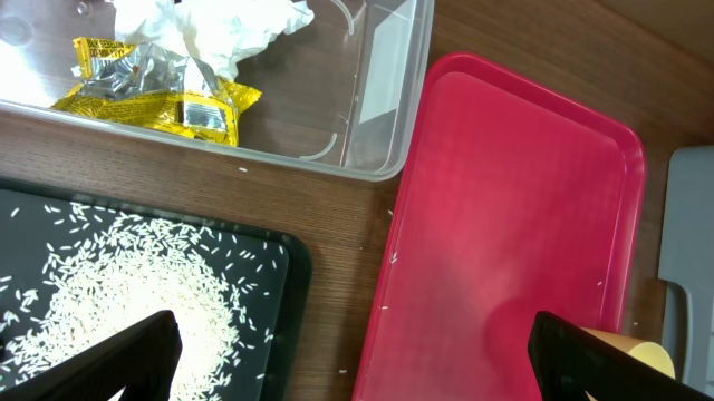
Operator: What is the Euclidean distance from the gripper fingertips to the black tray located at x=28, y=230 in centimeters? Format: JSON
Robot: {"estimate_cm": 25.7}
